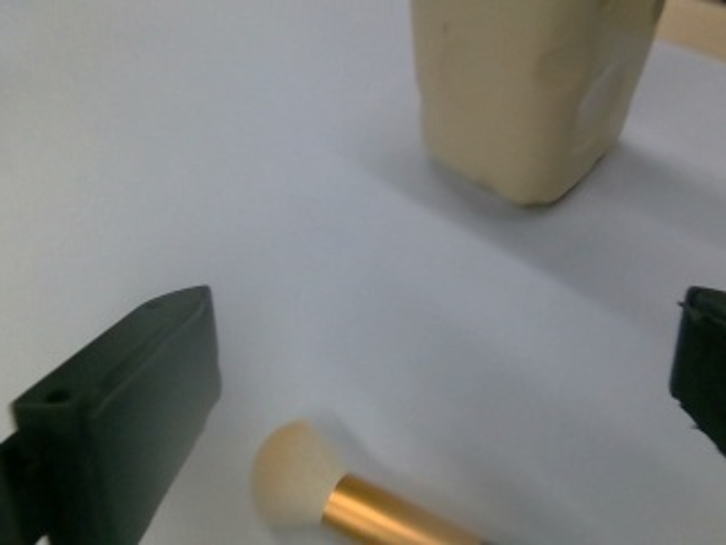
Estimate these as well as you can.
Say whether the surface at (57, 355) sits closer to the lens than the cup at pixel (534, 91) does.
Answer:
Nope
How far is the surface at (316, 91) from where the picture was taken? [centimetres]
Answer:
30.8 cm
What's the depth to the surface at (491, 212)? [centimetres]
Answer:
23.0 cm
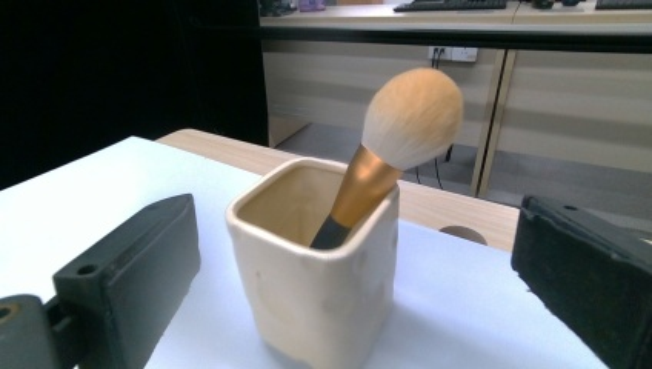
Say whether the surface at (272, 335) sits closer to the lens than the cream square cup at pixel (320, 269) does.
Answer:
Nope
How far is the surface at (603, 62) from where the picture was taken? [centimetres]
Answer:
104.5 cm
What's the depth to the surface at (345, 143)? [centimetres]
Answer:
200.0 cm
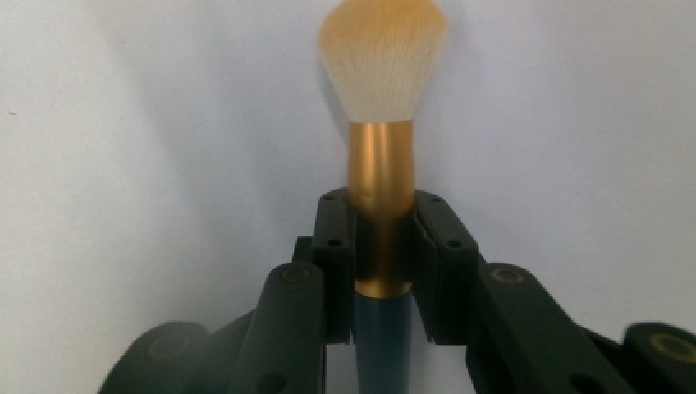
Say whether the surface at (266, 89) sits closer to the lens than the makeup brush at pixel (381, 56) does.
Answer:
Nope
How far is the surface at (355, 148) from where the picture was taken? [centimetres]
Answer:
8.2 cm
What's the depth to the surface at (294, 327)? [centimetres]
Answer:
5.5 cm
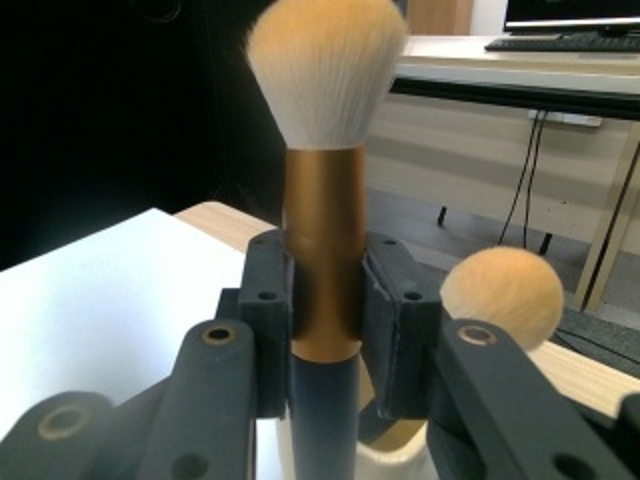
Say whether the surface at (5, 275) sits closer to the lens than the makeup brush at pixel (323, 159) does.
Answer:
Nope
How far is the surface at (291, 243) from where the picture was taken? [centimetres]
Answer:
7.6 cm
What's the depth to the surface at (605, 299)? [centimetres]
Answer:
151.1 cm
